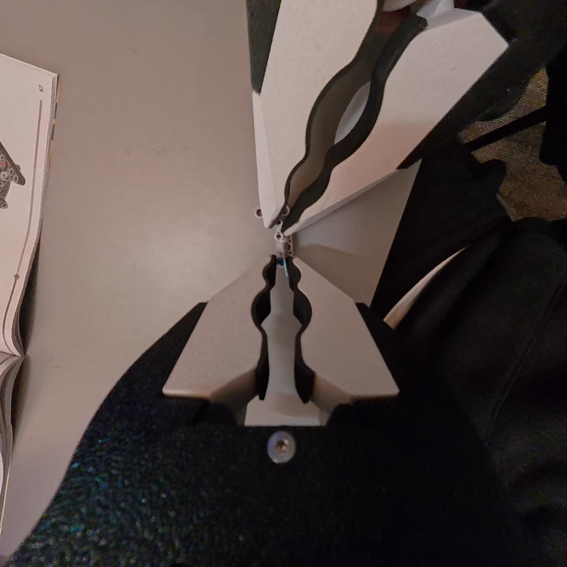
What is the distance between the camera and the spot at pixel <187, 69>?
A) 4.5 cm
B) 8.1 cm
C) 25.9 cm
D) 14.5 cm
D) 14.5 cm
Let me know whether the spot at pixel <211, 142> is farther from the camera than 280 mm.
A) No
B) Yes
A) No
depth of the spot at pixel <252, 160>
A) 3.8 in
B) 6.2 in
B) 6.2 in
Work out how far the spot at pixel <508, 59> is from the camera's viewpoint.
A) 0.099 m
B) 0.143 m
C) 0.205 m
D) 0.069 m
D) 0.069 m
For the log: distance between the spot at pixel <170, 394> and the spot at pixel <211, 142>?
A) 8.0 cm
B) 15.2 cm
B) 15.2 cm
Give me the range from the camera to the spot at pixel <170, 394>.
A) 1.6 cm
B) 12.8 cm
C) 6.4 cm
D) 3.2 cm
C) 6.4 cm
